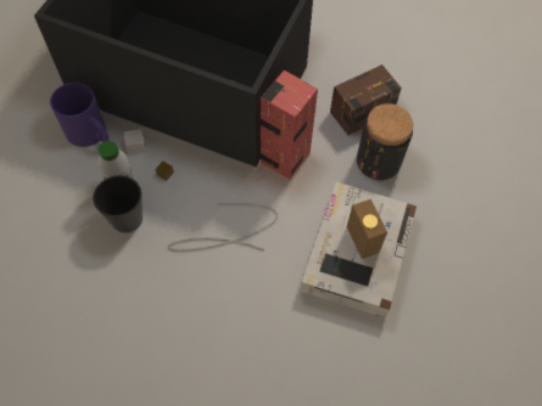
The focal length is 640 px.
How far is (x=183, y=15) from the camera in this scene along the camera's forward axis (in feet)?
4.321

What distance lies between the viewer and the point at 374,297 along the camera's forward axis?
1.035 metres

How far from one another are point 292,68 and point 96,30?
0.375m

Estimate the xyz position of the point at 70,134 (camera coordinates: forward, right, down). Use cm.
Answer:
(117.9, -35.2, -12.2)

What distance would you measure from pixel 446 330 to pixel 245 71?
0.635m

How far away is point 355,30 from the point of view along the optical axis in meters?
1.356

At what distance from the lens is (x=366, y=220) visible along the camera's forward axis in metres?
1.004

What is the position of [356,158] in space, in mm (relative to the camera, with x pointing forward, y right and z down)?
(1202, 161, -84)

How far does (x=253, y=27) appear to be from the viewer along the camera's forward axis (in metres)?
1.259

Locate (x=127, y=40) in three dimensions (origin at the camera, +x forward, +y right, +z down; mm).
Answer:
(1326, -285, -326)

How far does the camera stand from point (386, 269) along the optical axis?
1.057 metres

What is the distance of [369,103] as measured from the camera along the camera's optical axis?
117.1 centimetres

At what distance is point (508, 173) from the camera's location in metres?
1.199

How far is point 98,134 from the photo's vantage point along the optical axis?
3.914 feet
